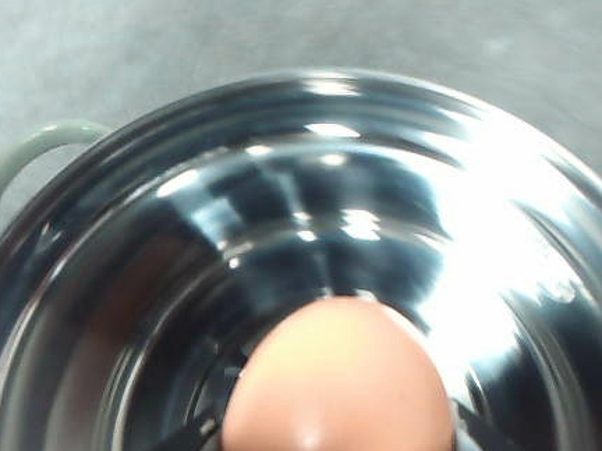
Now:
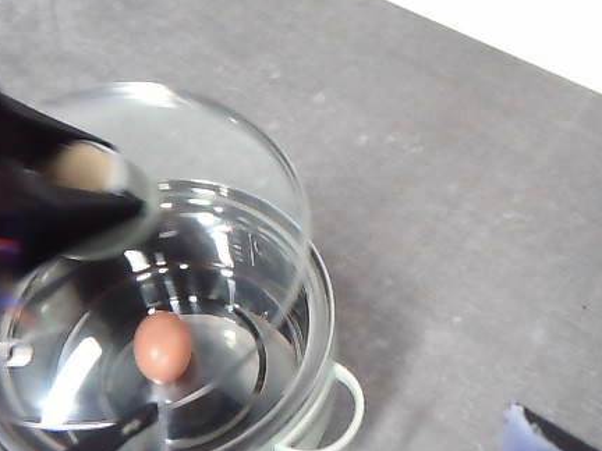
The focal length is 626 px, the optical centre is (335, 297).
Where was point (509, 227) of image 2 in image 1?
out of view
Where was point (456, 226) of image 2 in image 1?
out of view
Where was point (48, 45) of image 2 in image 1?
out of view
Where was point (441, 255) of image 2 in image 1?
out of view
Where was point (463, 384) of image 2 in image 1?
out of view
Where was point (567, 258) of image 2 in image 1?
out of view
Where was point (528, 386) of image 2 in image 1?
out of view
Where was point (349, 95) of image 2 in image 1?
out of view
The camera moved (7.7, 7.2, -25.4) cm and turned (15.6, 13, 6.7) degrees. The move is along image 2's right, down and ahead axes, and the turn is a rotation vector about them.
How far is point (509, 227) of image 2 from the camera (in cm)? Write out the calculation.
In image 1: out of view, so can't triangulate
Estimated depth: about 63.6 cm
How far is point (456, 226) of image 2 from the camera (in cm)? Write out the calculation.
In image 1: out of view, so can't triangulate
Estimated depth: about 63.6 cm
